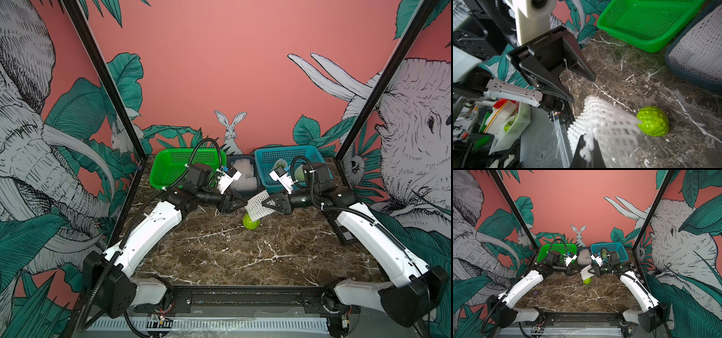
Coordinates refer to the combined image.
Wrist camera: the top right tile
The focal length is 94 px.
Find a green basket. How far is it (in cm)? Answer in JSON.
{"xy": [642, 42], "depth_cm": 30.7}
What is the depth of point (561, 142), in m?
0.469
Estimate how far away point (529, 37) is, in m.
0.133
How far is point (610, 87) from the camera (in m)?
0.426
